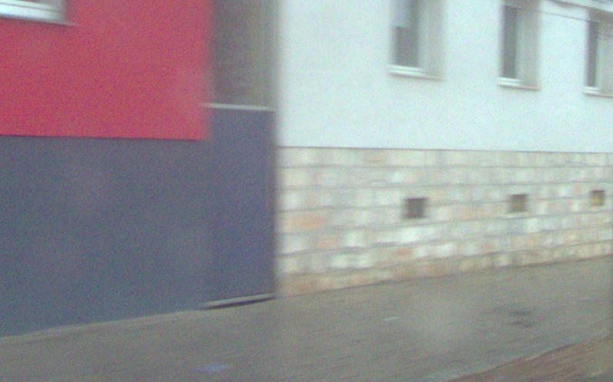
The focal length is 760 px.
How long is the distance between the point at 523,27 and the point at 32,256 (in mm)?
7313

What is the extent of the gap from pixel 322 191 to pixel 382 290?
3.88 feet

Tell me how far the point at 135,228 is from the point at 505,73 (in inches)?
229

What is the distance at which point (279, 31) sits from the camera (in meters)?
7.45

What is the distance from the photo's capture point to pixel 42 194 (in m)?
5.61

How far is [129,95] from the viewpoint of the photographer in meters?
6.12

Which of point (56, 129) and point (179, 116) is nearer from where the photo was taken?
point (56, 129)

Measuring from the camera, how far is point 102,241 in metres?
6.03

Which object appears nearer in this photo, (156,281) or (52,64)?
(52,64)

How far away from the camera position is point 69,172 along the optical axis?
576 cm

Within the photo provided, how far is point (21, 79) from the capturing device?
5.44 metres

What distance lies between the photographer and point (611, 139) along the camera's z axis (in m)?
11.5

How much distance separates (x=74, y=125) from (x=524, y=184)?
6268 mm

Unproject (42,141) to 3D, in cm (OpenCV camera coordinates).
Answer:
(-200, -37, 560)

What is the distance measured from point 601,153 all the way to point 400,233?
13.9ft

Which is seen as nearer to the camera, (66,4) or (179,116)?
(66,4)

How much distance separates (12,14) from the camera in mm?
5384

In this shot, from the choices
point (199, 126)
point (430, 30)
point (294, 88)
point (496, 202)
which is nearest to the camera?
point (199, 126)

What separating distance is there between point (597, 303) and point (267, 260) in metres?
5.94

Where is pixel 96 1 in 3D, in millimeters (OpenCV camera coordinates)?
(-1655, -1438, 5854)

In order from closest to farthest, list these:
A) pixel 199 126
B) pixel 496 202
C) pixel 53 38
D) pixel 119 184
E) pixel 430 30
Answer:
pixel 53 38, pixel 119 184, pixel 199 126, pixel 430 30, pixel 496 202

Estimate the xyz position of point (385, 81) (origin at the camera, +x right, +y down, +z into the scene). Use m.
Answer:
(0.83, -1.13, 8.32)

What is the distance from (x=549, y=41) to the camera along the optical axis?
33.8 ft
